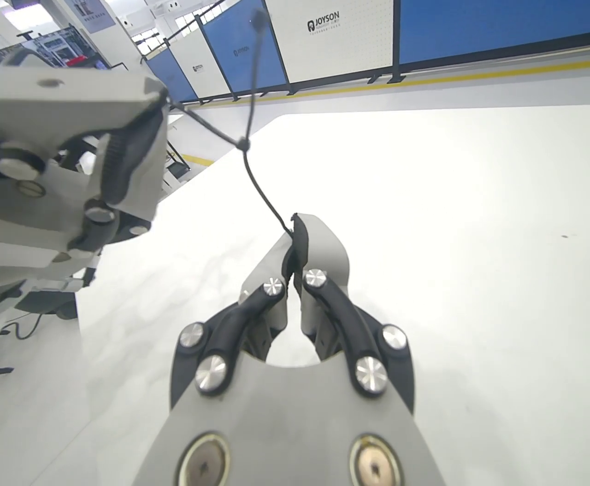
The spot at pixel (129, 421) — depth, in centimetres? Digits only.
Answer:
17.6
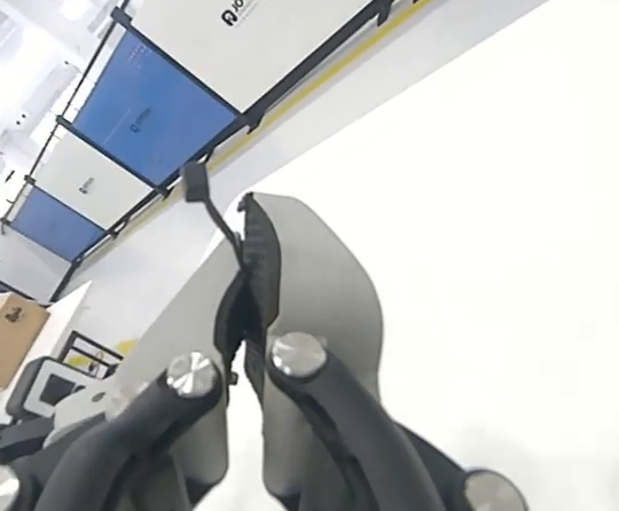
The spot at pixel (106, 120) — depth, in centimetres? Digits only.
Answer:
351.1
